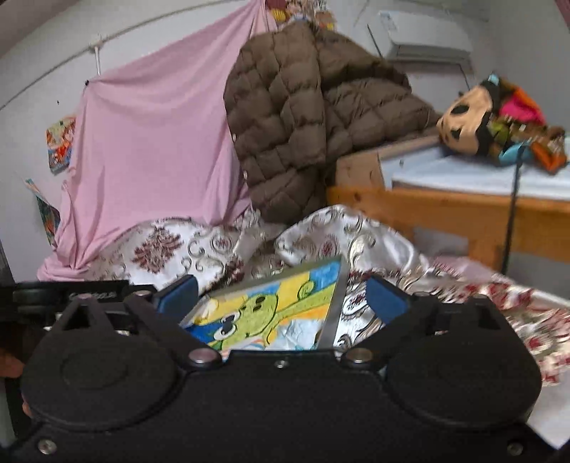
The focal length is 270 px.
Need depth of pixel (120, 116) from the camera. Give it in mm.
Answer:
Estimated at 1003 millimetres.
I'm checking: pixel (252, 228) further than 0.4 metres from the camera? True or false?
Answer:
True.
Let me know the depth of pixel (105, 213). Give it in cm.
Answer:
Roughly 94.2 centimetres from the viewpoint.
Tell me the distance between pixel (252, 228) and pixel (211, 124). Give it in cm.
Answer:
About 60.7 centimetres apart.
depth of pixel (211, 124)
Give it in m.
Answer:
Depth: 1.114 metres.
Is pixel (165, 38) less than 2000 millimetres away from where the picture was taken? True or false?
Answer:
True.
